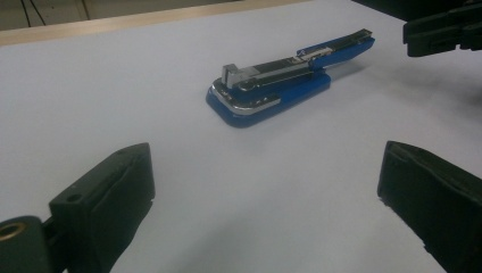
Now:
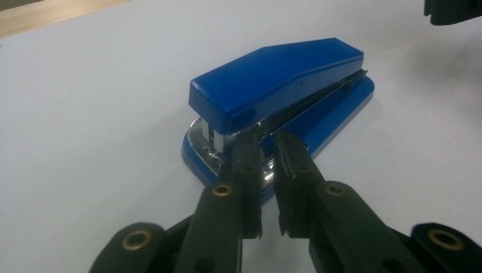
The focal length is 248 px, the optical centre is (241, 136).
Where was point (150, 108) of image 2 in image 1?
[187, 77]
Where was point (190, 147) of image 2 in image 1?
[212, 91]
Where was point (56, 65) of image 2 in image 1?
[129, 49]
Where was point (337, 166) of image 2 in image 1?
[298, 116]
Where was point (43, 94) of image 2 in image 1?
[123, 63]
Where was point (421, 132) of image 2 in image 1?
[357, 108]
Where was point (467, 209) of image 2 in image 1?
[374, 145]
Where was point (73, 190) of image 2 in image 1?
[141, 107]
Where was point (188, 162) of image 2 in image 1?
[209, 101]
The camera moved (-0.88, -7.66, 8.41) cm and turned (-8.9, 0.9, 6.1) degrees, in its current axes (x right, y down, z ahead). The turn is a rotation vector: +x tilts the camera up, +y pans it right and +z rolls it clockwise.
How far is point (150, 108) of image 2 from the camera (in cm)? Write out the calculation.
In image 1: (187, 77)
Lens distortion: small
Without the rotation = (187, 77) rotated by (8.9, -0.9, -6.1) degrees = (172, 41)
Shift in y = 41 − 108 = -67 px
Pixels from centre = 41 − 136 = -95 px
Depth = (focal length × move down − pixels from centre × move ahead) ÷ shift = (248 × (-7.66) − (-95) × 8.41) ÷ (-67) = (-1899.68 − (-798.95)) ÷ (-67) = -1100.73 ÷ (-67) = 16.4 cm
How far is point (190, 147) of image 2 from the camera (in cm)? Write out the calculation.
In image 1: (212, 91)
Lens distortion: small
Without the rotation = (212, 91) rotated by (8.9, -0.9, -6.1) degrees = (200, 53)
Shift in y = 53 − 147 = -94 px
Pixels from centre = 53 − 136 = -83 px
Depth = (focal length × move down − pixels from centre × move ahead) ÷ shift = (248 × (-7.66) − (-83) × 8.41) ÷ (-94) = (-1899.68 − (-698.03)) ÷ (-94) = -1201.65 ÷ (-94) = 12.8 cm
